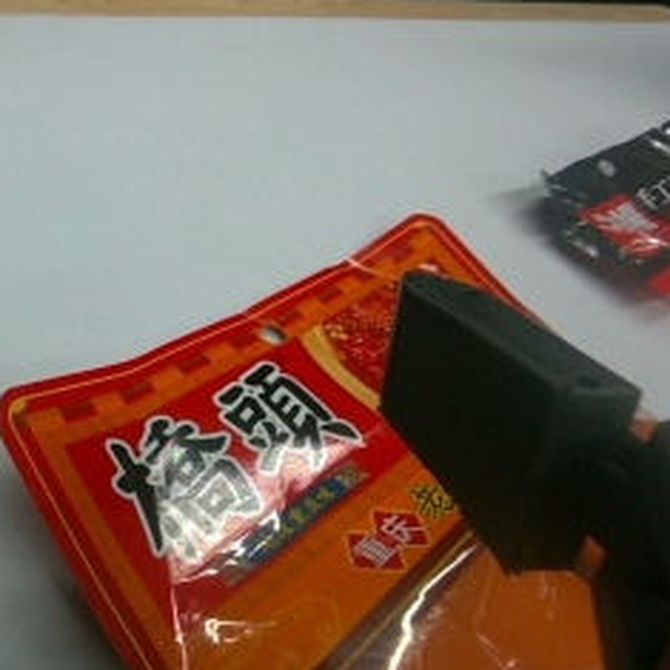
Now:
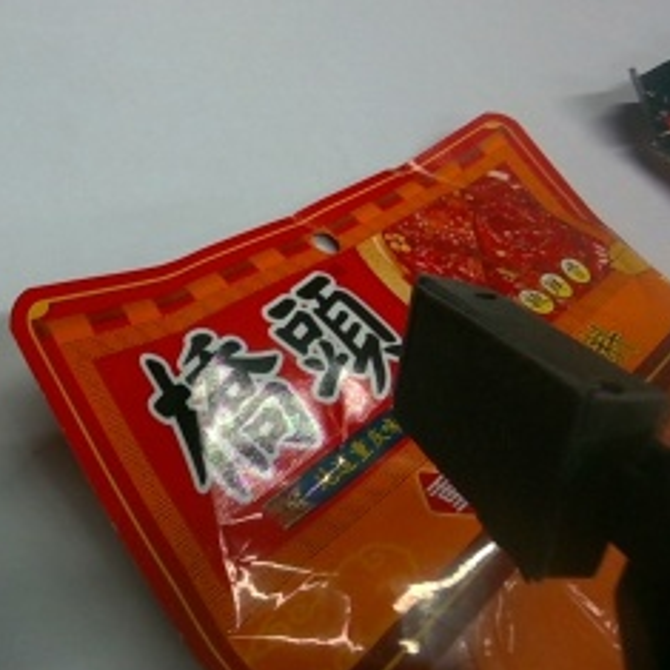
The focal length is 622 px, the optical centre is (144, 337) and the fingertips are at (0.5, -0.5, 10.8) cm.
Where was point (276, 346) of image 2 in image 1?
[225, 428]
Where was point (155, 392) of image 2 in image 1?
[118, 471]
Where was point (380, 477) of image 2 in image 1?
[314, 539]
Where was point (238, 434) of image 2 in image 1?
[190, 505]
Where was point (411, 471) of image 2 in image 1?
[341, 533]
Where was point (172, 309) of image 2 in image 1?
[134, 399]
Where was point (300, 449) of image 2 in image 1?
[245, 516]
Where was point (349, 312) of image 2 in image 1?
[290, 395]
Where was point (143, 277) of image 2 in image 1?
[111, 372]
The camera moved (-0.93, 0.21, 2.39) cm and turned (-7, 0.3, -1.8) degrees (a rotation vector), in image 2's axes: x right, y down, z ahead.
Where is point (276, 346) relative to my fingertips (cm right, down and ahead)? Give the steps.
Match in image 1: (225, 428)
Lens distortion: small
With the camera's turn undone = (225, 428) rotated by (7, -0.3, 1.8) degrees = (219, 354)
Shift in x = 219 − 276 = -57 px
Pixels from centre = 219 − 144 = 75 px
Depth = (focal length × move right − pixels from centre × move ahead) ÷ shift = (622 × (-0.93) − 75 × 2.39) ÷ (-57) = (-578.46 − 179.25) ÷ (-57) = -757.71 ÷ (-57) = 13.3 cm
Right of the camera = (x − centre x) × depth ÷ focal length = (276 − 144) × 13.3 ÷ 622 = 2.8 cm
Down from the camera = (y − centre y) × depth ÷ focal length = (346 − 337) × 13.3 ÷ 622 = 0.2 cm
Offset = (right, down, depth) − fingertips = (2.8, 0.2, 13.3) − (0.5, -0.5, 10.8) = (2.3, 0.7, 2.5) cm
Between the fingers? no
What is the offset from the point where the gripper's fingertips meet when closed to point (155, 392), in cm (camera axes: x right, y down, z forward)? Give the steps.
Match in image 1: (118, 471)
Lens distortion: small
With the camera's turn undone = (118, 471) rotated by (7, -0.3, 1.8) degrees = (112, 392)
Shift in x = 112 − 155 = -43 px
Pixels from centre = 112 − 144 = -32 px
Depth = (focal length × move right − pixels from centre × move ahead) ÷ shift = (622 × (-0.93) − (-32) × 2.39) ÷ (-43) = (-578.46 − (-76.48)) ÷ (-43) = -501.98 ÷ (-43) = 11.7 cm
Right of the camera = (x − centre x) × depth ÷ focal length = (155 − 144) × 11.7 ÷ 622 = 0.2 cm
Down from the camera = (y − centre y) × depth ÷ focal length = (392 − 337) × 11.7 ÷ 622 = 1.0 cm
Offset = (right, down, depth) − fingertips = (0.2, 1.0, 11.7) − (0.5, -0.5, 10.8) = (-0.3, 1.5, 0.9) cm
Between the fingers? maybe
